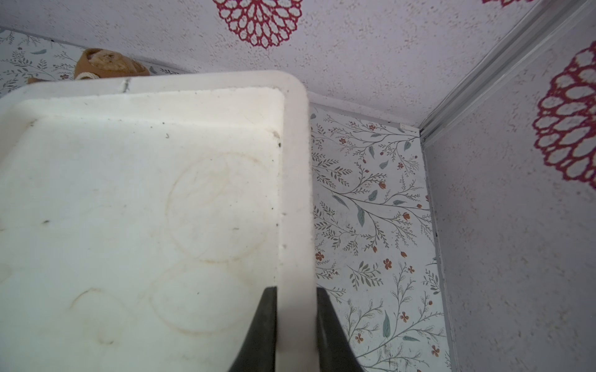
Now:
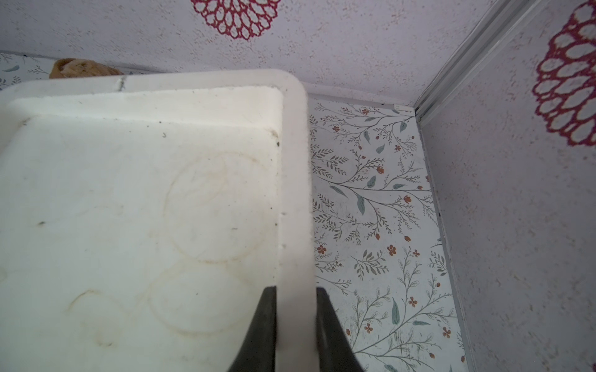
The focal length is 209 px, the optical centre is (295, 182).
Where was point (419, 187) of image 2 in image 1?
[418, 205]
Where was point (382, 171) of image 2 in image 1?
[384, 186]
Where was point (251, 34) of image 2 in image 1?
[270, 44]
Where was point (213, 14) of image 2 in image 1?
[236, 21]
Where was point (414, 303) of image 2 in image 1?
[406, 318]
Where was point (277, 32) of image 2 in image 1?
[295, 44]
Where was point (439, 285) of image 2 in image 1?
[431, 303]
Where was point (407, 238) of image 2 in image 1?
[403, 254]
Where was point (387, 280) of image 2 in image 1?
[381, 292]
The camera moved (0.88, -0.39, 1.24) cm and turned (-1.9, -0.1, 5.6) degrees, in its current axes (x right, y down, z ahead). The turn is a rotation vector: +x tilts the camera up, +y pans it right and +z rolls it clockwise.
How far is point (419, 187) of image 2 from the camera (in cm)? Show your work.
Same point in image 1: (418, 205)
Lens distortion: small
With the camera's turn undone = (418, 205) rotated by (1.9, 0.1, -5.6) degrees = (420, 186)
Parallax in x = 420 − 419 = 1 px, too small to triangulate
Depth by eye ≈ 43.2 cm
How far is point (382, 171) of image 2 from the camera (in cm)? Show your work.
Same point in image 1: (384, 186)
Lens distortion: small
With the camera's turn undone = (384, 186) rotated by (1.9, 0.1, -5.6) degrees = (384, 170)
Parallax in x = 384 − 382 = 2 px, too small to triangulate
Depth by eye ≈ 43.8 cm
